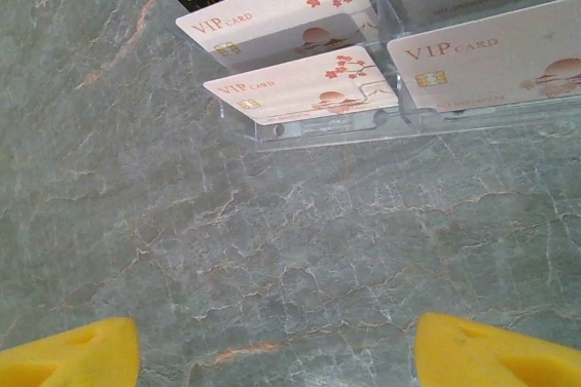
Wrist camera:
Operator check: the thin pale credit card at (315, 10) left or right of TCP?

Right

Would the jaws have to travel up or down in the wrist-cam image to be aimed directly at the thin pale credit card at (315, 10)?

Up

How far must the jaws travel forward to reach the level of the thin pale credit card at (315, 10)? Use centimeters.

11.0 centimeters

